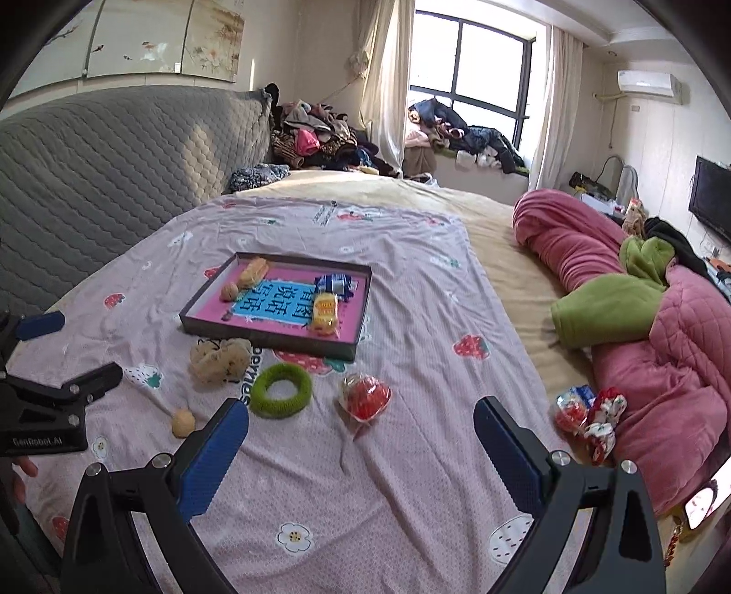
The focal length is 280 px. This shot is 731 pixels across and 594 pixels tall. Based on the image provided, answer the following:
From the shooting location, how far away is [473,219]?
41.79 inches

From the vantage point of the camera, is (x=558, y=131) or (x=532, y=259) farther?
(x=558, y=131)

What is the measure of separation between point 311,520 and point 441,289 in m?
0.48

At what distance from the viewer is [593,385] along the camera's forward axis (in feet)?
1.25

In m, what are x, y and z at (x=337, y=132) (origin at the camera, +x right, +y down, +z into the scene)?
(-0.187, -1.407, 1.765)

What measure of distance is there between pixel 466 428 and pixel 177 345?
1.445 feet

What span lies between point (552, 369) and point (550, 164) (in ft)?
9.29

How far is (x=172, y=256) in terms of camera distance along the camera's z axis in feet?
1.95

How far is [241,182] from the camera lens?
1.19 meters

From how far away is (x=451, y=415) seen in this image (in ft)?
1.06

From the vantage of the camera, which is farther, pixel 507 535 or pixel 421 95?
pixel 421 95

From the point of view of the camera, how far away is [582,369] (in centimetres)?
41.3

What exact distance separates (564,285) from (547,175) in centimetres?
247.2

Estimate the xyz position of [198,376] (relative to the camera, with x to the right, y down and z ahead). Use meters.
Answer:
(-0.214, 0.074, 0.315)

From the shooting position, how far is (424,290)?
55.4cm

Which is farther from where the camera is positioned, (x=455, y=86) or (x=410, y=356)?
(x=455, y=86)

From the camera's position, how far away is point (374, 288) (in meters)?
0.55
